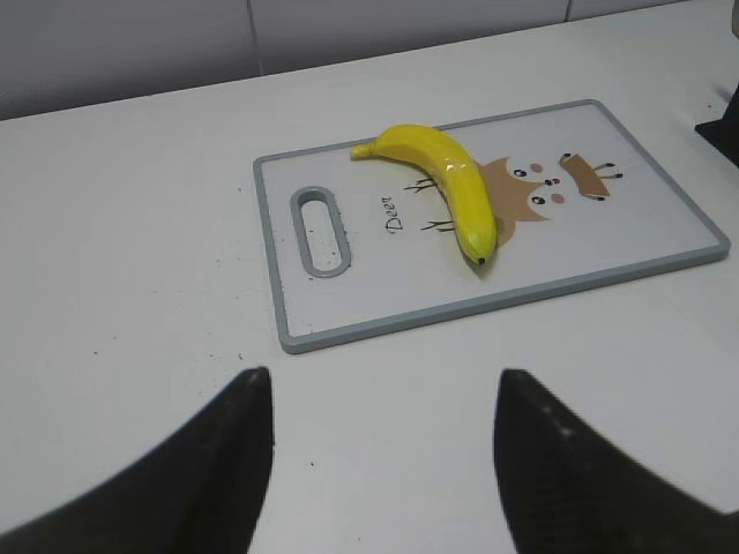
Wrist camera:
point 121,434 depth (from camera) (metres) = 0.366
nearer the camera, point 216,311 or point 24,70 = point 216,311
viewer distance to point 184,432 (metres) = 0.090
3D dist point 184,432 to point 407,362 (metres) = 0.311
